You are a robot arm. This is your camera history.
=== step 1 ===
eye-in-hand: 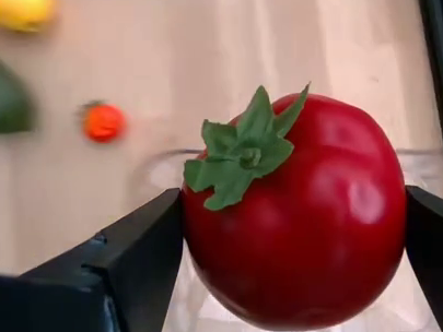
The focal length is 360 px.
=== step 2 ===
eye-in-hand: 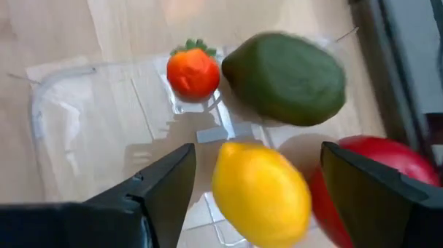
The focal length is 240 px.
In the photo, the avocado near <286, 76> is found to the right of the gripper.
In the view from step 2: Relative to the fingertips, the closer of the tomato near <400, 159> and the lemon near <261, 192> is the lemon.
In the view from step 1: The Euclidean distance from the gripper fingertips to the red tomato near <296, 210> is 3.0 centimeters.
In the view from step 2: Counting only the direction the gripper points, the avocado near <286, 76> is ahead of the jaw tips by 3.4 centimeters.
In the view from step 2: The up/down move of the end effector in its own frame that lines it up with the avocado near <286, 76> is 3.2 centimeters up.
